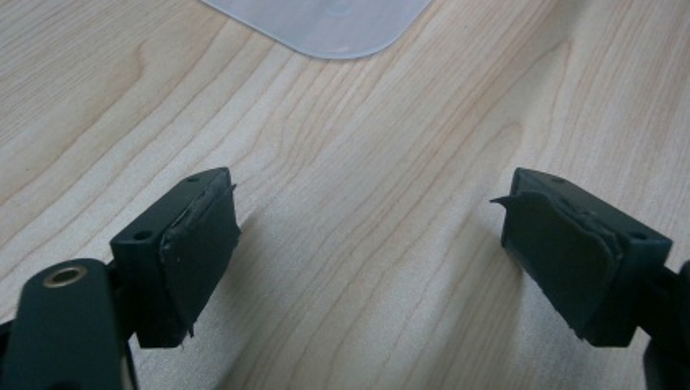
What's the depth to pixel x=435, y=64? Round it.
Roughly 13 centimetres.
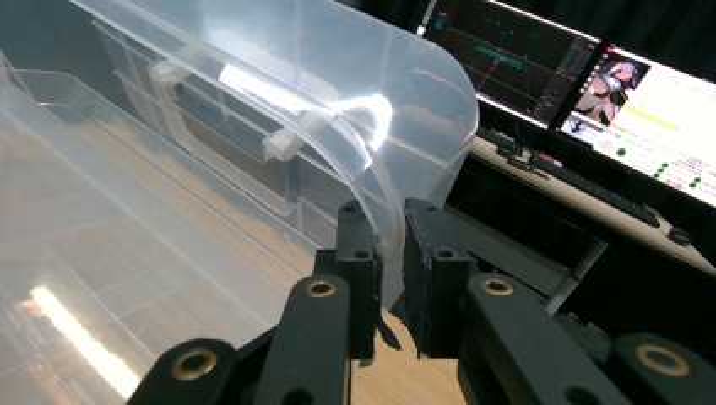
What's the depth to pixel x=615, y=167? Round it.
Roughly 137 centimetres.
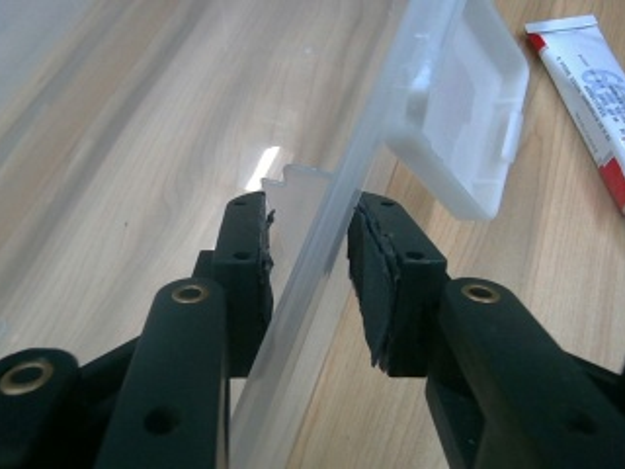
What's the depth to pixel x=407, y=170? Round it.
Roughly 21 centimetres.
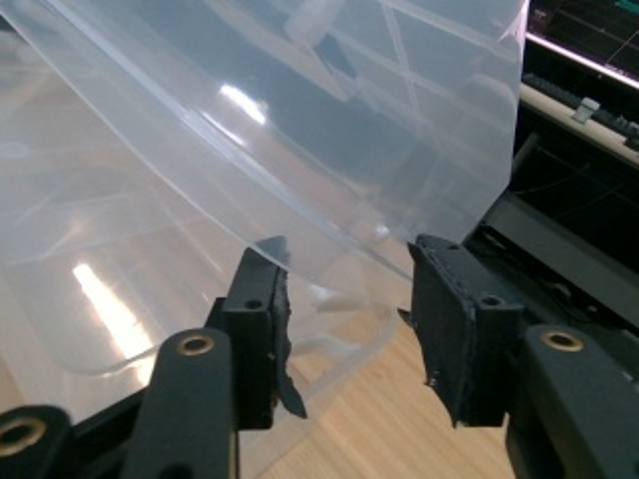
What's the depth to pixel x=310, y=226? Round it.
Roughly 11 centimetres.
